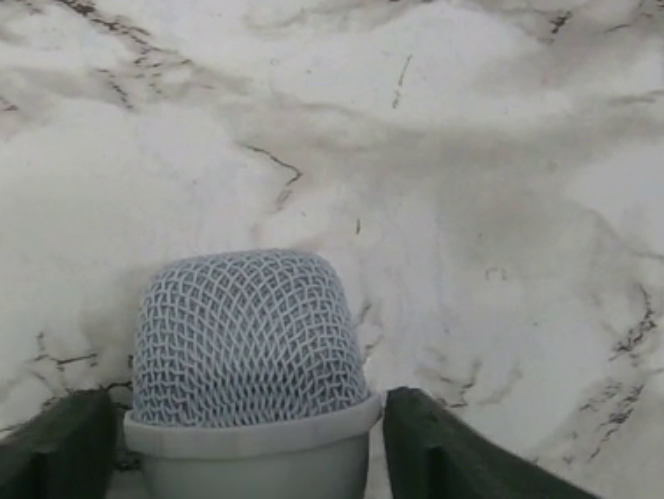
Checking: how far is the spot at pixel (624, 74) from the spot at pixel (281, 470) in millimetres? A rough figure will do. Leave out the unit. 147
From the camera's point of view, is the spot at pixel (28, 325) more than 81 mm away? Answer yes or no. Yes
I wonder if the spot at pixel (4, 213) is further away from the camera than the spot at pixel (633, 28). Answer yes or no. No
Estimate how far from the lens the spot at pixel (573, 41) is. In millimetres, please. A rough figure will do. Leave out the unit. 193
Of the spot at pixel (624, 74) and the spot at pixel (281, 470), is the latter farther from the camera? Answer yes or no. No
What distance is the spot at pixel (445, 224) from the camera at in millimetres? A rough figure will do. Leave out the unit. 176
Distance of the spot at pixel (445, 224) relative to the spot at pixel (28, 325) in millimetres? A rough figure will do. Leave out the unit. 102
